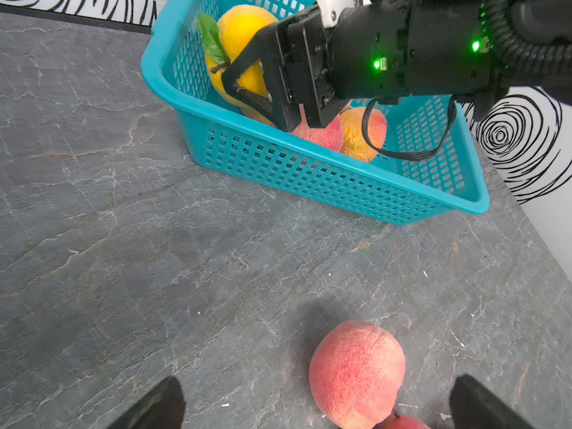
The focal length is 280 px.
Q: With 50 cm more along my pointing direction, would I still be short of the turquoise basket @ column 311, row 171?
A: no
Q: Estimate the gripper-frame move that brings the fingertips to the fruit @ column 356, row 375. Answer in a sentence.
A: Move 3.0 cm to the right, 9.7 cm down and 7.8 cm forward.
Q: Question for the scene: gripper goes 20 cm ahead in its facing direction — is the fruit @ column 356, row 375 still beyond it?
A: no
